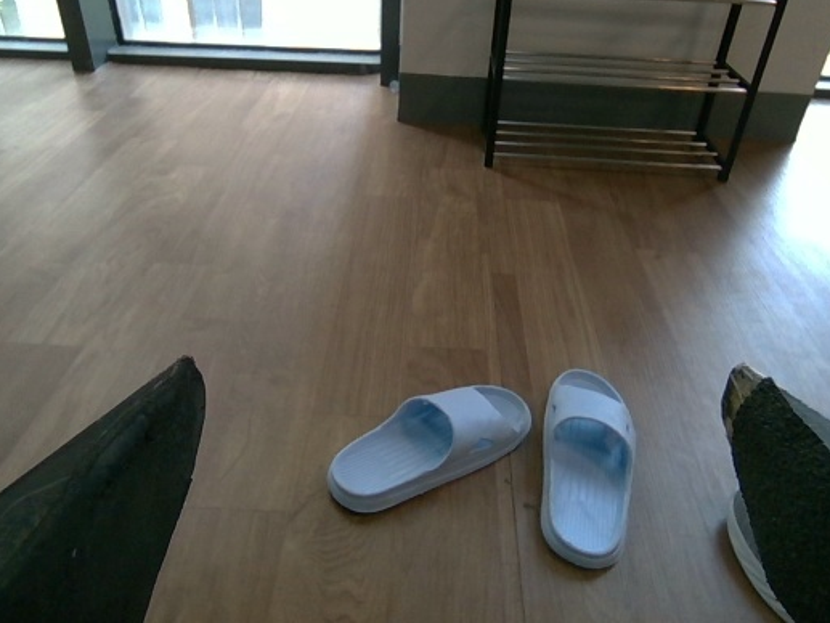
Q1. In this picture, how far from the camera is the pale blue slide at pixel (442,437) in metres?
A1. 0.677

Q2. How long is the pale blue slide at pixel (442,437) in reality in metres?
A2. 0.237

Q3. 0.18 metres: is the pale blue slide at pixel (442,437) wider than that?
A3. No

